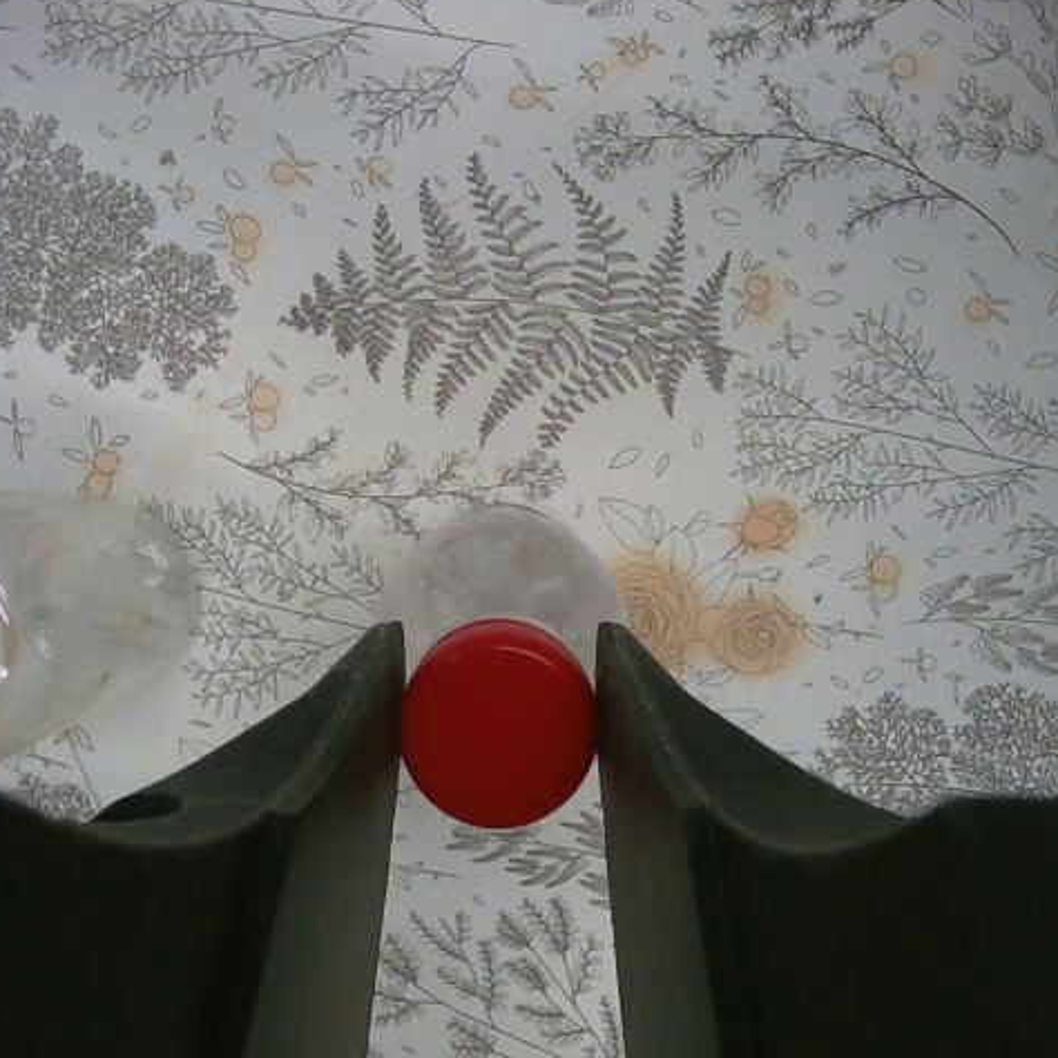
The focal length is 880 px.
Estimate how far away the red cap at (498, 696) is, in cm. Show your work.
Actual size: about 3.2 cm
Endpoints: (498, 619), (498, 826)
Apparent size = 826 - 619 = 207 px
Distance from the camera = focal length * actual size / apparent size = 880 * 3.2 / 207 = 13.6 cm
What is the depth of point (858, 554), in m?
0.309
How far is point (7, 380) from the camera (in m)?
0.309
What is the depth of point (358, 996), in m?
0.098
